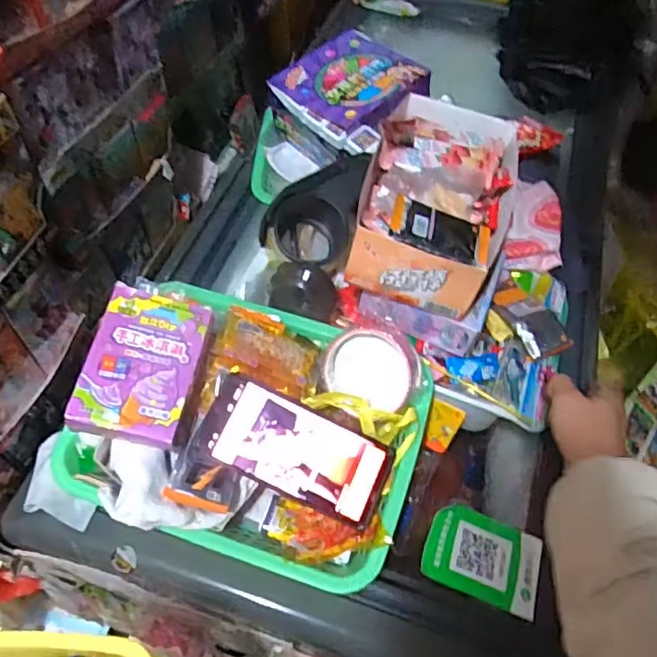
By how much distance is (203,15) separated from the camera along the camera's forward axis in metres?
0.73

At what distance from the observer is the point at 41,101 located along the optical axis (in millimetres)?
500

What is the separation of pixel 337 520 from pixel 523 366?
0.26 meters

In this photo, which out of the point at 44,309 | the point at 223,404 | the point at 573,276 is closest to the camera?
the point at 223,404

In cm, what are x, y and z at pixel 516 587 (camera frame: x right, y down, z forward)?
(18.4, 25.3, 56.0)

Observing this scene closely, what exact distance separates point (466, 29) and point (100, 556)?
3.708 ft

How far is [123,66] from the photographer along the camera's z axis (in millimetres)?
589

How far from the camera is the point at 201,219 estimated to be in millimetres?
826

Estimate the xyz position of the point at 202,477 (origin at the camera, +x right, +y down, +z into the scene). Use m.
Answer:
(-0.105, 0.125, 0.479)

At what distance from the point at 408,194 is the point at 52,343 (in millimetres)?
397

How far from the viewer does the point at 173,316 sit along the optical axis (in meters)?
0.51

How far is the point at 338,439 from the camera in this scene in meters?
0.51

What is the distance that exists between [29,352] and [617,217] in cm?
111.2

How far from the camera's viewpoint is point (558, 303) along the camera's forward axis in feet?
2.18

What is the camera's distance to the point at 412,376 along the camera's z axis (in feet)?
1.71

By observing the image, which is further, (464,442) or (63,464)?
(464,442)

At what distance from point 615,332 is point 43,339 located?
0.95 meters

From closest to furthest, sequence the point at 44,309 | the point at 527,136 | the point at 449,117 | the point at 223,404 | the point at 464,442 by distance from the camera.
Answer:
the point at 223,404, the point at 44,309, the point at 449,117, the point at 527,136, the point at 464,442

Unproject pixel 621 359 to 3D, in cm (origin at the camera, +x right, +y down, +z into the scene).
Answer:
(54.4, 5.7, 106.3)

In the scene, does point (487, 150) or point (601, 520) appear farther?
point (487, 150)

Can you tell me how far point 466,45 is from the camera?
1.16 metres

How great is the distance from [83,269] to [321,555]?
396 mm

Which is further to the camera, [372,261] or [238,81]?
[238,81]
